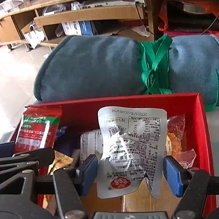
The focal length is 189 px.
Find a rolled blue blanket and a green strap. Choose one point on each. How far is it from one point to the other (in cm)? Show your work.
Rolled blue blanket: pixel (103, 66), depth ≈ 31.3 cm
Green strap: pixel (154, 66), depth ≈ 29.6 cm
Difference across the image ≈ 8.6 cm
Depth difference = 31.3 − 29.6 = 1.7 cm
Distance = √(difference across the image² + depth difference²) = √(8.6² + 1.7²) = 8.8 cm
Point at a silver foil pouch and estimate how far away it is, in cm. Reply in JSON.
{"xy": [132, 142], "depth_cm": 14.2}
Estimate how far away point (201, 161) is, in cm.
20.3
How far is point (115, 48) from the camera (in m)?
0.347
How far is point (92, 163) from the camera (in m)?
0.125
